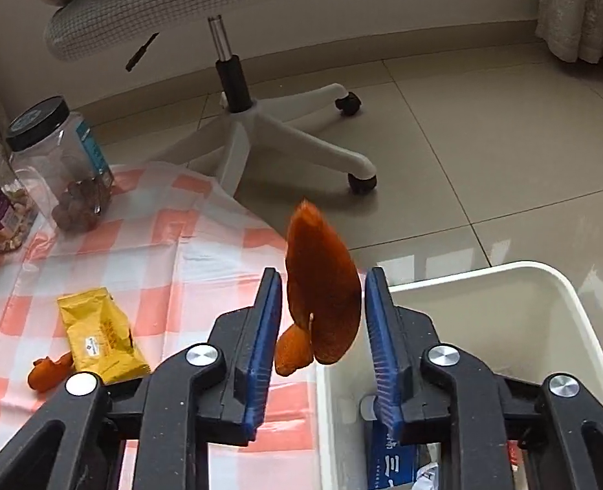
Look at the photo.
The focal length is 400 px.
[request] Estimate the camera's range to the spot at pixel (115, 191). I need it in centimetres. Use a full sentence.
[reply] The spot at pixel (115, 191) lies at roughly 51.6 cm from the camera.
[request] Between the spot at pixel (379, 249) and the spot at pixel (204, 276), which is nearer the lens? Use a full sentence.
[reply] Measured from the camera, the closer of the spot at pixel (204, 276) and the spot at pixel (379, 249) is the spot at pixel (204, 276).
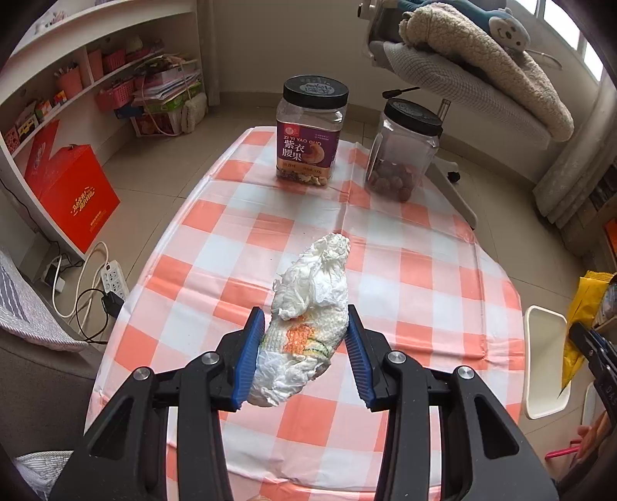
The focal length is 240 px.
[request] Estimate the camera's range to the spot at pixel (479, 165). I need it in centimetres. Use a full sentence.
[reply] The spot at pixel (479, 165) lies at roughly 102.3 cm from the camera.
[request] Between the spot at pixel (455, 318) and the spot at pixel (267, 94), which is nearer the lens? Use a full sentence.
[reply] Measured from the camera, the closer of the spot at pixel (267, 94) and the spot at pixel (455, 318) is the spot at pixel (455, 318).
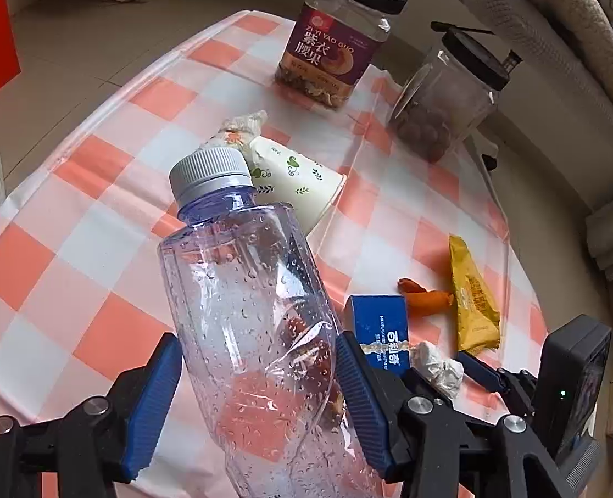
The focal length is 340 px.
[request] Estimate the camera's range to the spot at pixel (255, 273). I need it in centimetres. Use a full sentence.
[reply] The spot at pixel (255, 273) lies at roughly 11.0 cm from the camera.
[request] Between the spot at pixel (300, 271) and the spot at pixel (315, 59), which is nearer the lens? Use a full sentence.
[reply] Measured from the camera, the closer of the spot at pixel (315, 59) and the spot at pixel (300, 271) is the spot at pixel (300, 271).
